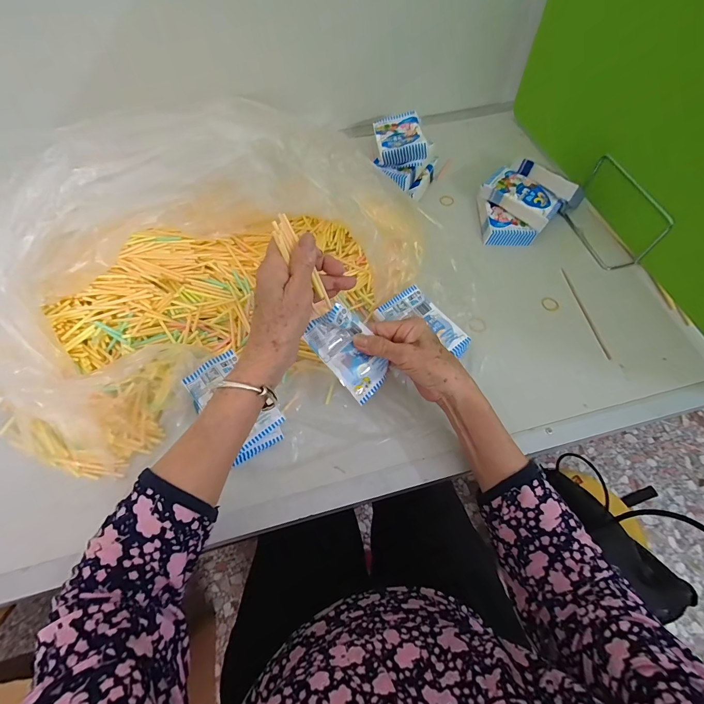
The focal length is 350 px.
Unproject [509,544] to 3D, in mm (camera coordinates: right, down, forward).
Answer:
(146, 178, 326)

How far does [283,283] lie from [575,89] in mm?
561

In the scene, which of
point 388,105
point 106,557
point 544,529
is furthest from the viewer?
point 388,105

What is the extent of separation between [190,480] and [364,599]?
263 mm

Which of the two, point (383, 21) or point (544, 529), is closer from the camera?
point (544, 529)

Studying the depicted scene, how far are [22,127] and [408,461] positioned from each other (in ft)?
3.080

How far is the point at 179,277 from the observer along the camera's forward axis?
451 mm

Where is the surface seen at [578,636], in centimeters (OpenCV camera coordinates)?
(17.3, 21.7, 26.9)

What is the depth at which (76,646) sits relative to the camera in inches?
7.93

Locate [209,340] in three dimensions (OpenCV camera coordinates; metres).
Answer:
(-0.177, -0.014, 0.435)

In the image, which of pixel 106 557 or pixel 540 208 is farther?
pixel 540 208

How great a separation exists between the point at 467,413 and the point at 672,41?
44.3cm

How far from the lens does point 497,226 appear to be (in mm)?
509

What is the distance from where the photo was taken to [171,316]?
1.434 ft

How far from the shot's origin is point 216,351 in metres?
0.430

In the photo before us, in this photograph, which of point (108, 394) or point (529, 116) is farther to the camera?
point (529, 116)

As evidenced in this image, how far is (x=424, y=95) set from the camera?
685 mm

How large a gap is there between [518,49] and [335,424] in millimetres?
680

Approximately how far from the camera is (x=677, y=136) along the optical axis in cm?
38.1

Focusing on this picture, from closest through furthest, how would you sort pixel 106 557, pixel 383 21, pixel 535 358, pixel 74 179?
1. pixel 106 557
2. pixel 74 179
3. pixel 535 358
4. pixel 383 21

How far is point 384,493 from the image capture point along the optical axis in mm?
376

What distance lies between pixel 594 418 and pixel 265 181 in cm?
47.0

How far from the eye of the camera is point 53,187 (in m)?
0.357
